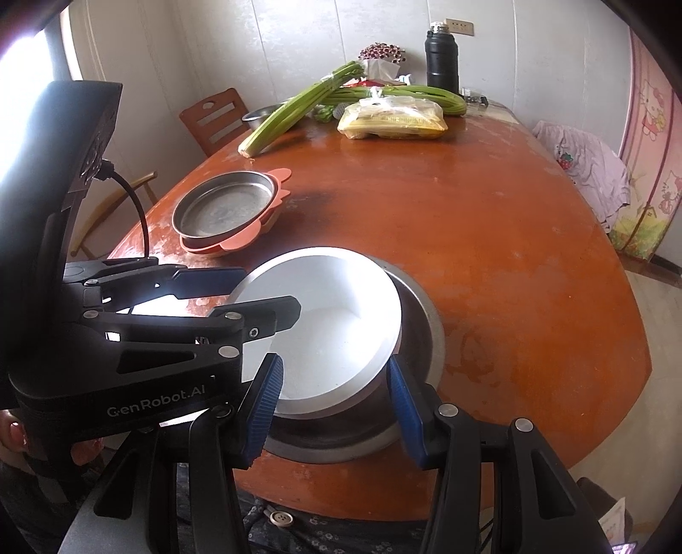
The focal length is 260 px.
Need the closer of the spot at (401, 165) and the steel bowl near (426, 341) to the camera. the steel bowl near (426, 341)
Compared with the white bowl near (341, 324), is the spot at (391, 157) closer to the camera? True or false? false
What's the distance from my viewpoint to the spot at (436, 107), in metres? approx. 0.455 metres
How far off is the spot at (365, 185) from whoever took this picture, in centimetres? approx. 34.2 centimetres
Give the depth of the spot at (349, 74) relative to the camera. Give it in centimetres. approx. 50.2 centimetres
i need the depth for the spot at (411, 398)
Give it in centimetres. approx. 8.4 centimetres
